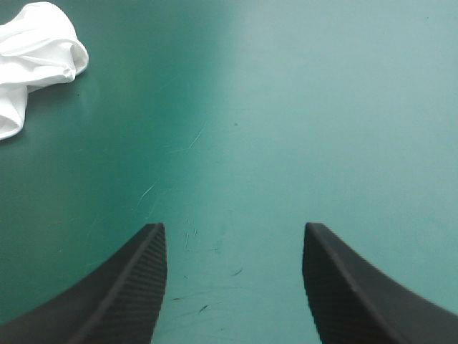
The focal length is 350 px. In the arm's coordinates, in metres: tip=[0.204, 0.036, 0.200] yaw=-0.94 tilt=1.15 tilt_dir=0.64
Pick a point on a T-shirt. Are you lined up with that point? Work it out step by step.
T-shirt: at (36, 54)
Where the gripper would land, going straight down: below the image
Error right in the image ≈ -0.206 m
Error up in the image ≈ 0.277 m
Image right, in the arm's axes = (cos(yaw), sin(yaw)) = (cos(-0.94), sin(-0.94)) = (0.590, -0.808)
Image up, in the arm's axes = (-sin(yaw), cos(yaw)) = (0.808, 0.590)
Move = error right · image right + error up · image up = -0.206 · (0.590, -0.808) + 0.277 · (0.808, 0.590) = (0.102, 0.330) m
Target = tip + move = (0.204, 0.036) + (0.102, 0.330) = (0.306, 0.366) m
Distance to move = √(0.102² + 0.330²) = 0.345 m
Lined up (within 0.02 m)? 0.345 ≥ 0.02, so no
